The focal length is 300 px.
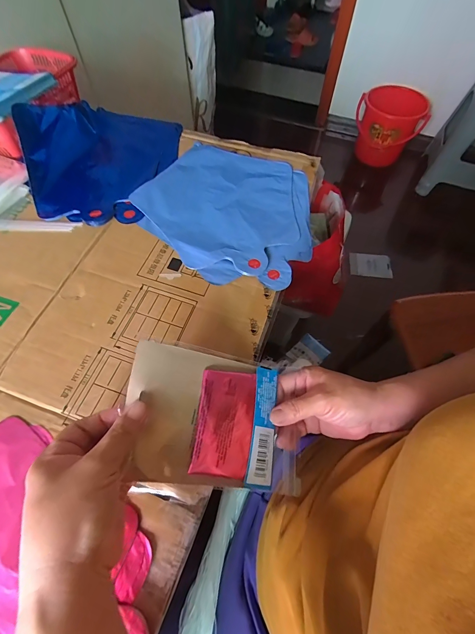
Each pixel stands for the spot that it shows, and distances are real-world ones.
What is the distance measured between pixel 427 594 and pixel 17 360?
0.381 meters

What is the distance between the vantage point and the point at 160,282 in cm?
37.0

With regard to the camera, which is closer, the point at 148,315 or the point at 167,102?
the point at 148,315

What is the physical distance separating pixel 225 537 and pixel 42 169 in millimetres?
585

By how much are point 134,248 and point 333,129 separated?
2018mm

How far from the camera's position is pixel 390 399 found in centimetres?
29.6

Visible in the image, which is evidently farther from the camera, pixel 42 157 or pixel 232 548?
pixel 42 157

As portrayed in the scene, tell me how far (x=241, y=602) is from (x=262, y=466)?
21.1 cm

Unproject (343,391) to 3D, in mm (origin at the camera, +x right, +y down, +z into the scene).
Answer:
(104, 73, 296)

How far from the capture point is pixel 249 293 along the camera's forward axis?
1.205 ft

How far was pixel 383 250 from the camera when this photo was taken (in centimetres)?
174.8

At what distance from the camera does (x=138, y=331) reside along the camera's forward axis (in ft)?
1.114

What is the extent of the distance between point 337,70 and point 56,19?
1.443 meters

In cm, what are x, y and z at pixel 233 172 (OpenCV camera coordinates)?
(-0.6, -22.5, 46.7)

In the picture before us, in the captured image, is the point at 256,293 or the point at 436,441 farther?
the point at 256,293

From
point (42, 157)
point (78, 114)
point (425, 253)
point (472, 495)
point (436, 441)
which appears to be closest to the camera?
point (472, 495)

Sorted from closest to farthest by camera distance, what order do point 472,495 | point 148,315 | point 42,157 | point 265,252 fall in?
point 472,495 → point 148,315 → point 265,252 → point 42,157

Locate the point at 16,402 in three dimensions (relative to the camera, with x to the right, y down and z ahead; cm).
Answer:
(-22.0, 8.5, 29.9)

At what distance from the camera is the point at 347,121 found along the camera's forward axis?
1906 millimetres

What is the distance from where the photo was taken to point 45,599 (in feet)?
0.513

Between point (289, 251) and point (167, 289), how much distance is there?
16.7cm

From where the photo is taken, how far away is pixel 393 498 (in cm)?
20.2

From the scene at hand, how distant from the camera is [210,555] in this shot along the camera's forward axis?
0.394 metres
